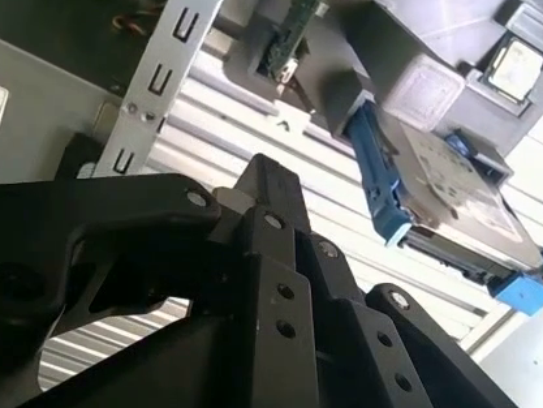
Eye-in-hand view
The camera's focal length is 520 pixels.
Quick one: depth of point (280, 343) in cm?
7.7
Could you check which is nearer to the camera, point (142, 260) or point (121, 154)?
point (142, 260)
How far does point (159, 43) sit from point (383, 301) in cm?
11.8
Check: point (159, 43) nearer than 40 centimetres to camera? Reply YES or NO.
YES
